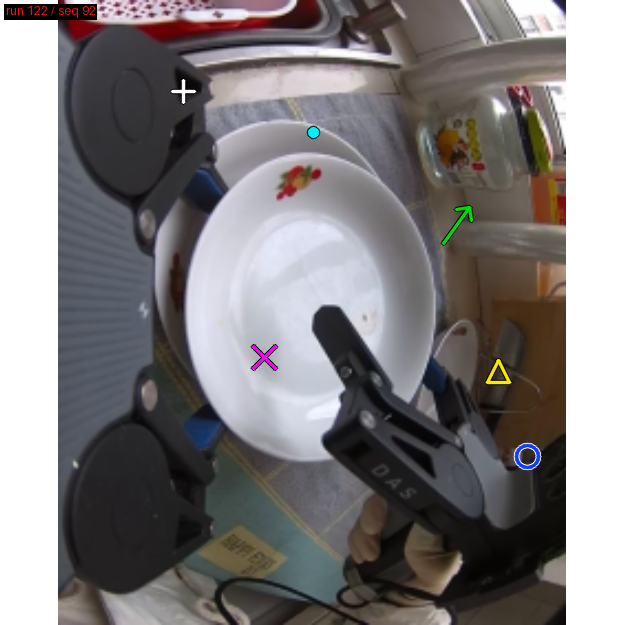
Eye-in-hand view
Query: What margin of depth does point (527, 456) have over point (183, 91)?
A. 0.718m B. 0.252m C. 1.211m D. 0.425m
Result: D
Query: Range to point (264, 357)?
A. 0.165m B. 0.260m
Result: A
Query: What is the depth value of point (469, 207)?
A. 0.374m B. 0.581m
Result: A
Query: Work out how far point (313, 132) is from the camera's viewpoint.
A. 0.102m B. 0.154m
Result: B
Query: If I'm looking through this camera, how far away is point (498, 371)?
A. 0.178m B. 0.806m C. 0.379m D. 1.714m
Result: C
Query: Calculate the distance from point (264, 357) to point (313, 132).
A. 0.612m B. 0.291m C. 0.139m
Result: C
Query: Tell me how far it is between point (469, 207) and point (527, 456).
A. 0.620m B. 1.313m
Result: A
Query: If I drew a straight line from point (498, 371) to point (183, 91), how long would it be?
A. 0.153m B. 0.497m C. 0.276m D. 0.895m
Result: B
